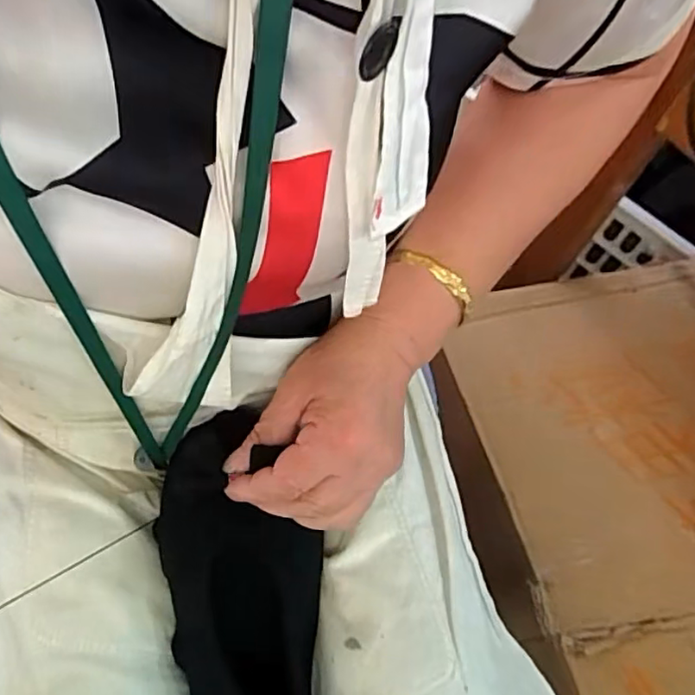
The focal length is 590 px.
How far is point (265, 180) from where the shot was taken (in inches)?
8.71

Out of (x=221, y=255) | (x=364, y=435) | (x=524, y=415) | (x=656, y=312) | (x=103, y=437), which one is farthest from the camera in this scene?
(x=656, y=312)

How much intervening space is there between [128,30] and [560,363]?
0.545 meters

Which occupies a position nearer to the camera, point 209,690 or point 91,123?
point 91,123

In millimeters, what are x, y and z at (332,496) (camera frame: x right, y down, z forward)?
(-9, 81, 312)

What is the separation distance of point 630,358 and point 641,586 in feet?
0.752

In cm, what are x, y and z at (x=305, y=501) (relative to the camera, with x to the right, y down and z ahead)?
(-2.3, 8.4, 31.3)

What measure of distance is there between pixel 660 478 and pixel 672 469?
16 mm

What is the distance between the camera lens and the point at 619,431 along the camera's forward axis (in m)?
0.617

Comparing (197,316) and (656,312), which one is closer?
(197,316)

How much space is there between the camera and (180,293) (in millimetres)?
256

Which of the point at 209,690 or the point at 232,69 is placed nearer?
the point at 232,69

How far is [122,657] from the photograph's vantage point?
1.036 feet

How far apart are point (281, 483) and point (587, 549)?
400mm

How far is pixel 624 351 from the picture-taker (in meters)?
0.658

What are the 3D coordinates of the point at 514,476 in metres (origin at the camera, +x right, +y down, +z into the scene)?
(0.156, 0.129, 0.597)

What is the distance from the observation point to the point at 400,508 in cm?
38.3

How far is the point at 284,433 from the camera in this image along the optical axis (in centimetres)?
32.9

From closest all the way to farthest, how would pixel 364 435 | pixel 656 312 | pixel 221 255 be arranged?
pixel 221 255
pixel 364 435
pixel 656 312

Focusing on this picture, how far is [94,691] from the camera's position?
0.988 ft

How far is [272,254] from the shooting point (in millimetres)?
243

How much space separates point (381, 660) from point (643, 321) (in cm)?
49.3

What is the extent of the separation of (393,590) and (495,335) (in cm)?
34.8
